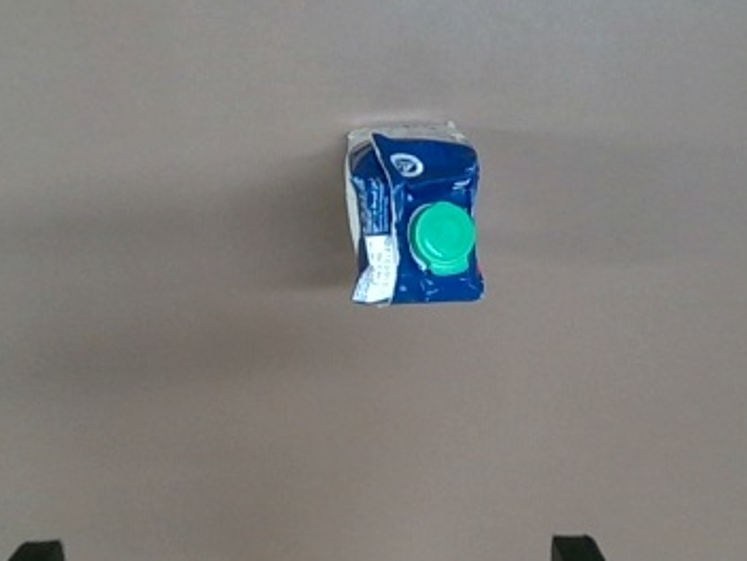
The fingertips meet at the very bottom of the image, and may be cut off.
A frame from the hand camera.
Input: Tell me the along-axis distance from the gripper's tips to the carton at pixel x=414, y=222. A rough figure will do. Reply in plain English.
Output: Something like 244 millimetres.
